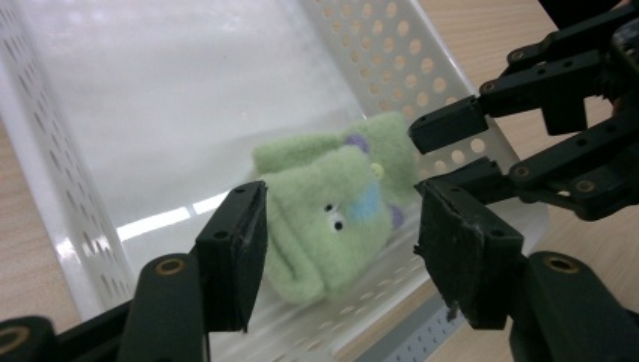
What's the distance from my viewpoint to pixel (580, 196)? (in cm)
12.1 cm
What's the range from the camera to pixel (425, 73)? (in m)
0.213 m
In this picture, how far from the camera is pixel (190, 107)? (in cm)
20.8 cm
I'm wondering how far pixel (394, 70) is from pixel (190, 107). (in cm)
14.1 cm
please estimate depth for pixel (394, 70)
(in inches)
9.1 in
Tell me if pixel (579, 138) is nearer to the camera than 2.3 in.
No
